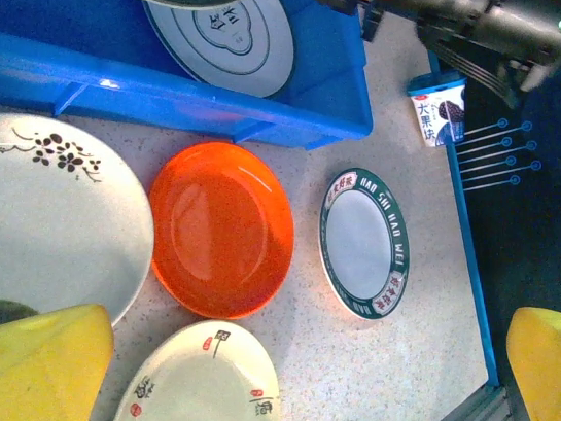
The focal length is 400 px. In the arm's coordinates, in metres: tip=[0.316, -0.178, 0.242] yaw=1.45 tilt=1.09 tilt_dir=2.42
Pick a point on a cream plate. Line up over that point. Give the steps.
Cream plate: pixel (210, 378)
Spot straight below the gripper: (33, 325)
Gap right in the picture ~ 0.130 m
Gap up in the picture ~ -0.038 m
Picture right, in the arm's axes = (cos(yaw), sin(yaw)) = (cos(1.45), sin(1.45)) = (0.121, 0.993)
Picture up, in the arm's axes = (-sin(yaw), cos(yaw)) = (-0.993, 0.121)
Move = gap right * picture right + gap up * picture up = 0.130 * (0.121, 0.993) + (-0.038) * (-0.993, 0.121) = (0.053, 0.124) m
Goal = tip + move = (0.316, -0.178) + (0.053, 0.124) = (0.369, -0.054) m
Distance to move = sqrt(0.053**2 + 0.124**2) = 0.135 m
Lined up before the move (within 0.02 m)? 0.135 >= 0.02, so no
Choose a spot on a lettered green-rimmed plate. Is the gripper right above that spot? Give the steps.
Lettered green-rimmed plate: pixel (362, 236)
Spot straight below the gripper: (33, 325)
Gap right in the picture ~ 0.334 m
Gap up in the picture ~ 0.109 m
Picture right, in the arm's axes = (cos(yaw), sin(yaw)) = (cos(1.45), sin(1.45)) = (0.121, 0.993)
Picture up, in the arm's axes = (-sin(yaw), cos(yaw)) = (-0.993, 0.121)
Move = gap right * picture right + gap up * picture up = 0.334 * (0.121, 0.993) + 0.109 * (-0.993, 0.121) = (-0.068, 0.345) m
Goal = tip + move = (0.316, -0.178) + (-0.068, 0.345) = (0.248, 0.167) m
Distance to move = sqrt((-0.068)**2 + 0.345**2) = 0.352 m
Lined up (within 0.02 m)? 0.352 >= 0.02, so no
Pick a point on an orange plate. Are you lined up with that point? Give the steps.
Orange plate: pixel (223, 222)
Spot straight below the gripper: (33, 325)
Gap right in the picture ~ 0.129 m
Gap up in the picture ~ 0.088 m
Picture right, in the arm's axes = (cos(yaw), sin(yaw)) = (cos(1.45), sin(1.45)) = (0.121, 0.993)
Picture up, in the arm's axes = (-sin(yaw), cos(yaw)) = (-0.993, 0.121)
Move = gap right * picture right + gap up * picture up = 0.129 * (0.121, 0.993) + 0.088 * (-0.993, 0.121) = (-0.072, 0.139) m
Goal = tip + move = (0.316, -0.178) + (-0.072, 0.139) = (0.244, -0.039) m
Distance to move = sqrt((-0.072)**2 + 0.139**2) = 0.157 m
Lined up (within 0.02 m)? 0.157 >= 0.02, so no
